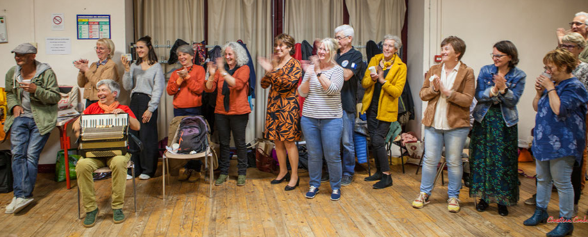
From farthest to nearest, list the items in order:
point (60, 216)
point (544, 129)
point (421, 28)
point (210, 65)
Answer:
point (421, 28) → point (210, 65) → point (60, 216) → point (544, 129)

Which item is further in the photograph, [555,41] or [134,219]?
[555,41]

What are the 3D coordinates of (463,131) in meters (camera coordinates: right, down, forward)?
(1.30, 0.10, 3.10)

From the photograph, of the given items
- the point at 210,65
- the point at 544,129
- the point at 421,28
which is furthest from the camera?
the point at 421,28

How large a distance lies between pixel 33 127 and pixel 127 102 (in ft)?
4.18

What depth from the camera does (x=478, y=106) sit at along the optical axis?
123 inches

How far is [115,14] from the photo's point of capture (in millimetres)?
4592

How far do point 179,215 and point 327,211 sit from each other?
119cm

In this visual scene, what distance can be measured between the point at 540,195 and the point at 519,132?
9.46 feet

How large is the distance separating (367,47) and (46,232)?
11.9 ft

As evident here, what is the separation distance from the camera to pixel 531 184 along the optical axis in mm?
4066

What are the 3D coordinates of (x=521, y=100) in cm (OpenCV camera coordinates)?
(303, -24, 536)

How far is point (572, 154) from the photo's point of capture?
259 cm

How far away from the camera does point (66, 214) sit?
3249 millimetres

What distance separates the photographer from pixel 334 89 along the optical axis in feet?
10.9

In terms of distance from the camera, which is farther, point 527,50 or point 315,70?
point 527,50

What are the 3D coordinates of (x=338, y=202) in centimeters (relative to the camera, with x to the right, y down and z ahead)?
(39, 74, 353)

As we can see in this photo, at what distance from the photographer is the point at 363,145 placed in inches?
181

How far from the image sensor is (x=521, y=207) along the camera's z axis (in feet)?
11.0

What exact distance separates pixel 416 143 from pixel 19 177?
13.6 feet

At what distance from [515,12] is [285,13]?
2.99 metres

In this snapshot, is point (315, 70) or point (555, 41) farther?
point (555, 41)

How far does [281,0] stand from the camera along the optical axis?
5.40 m
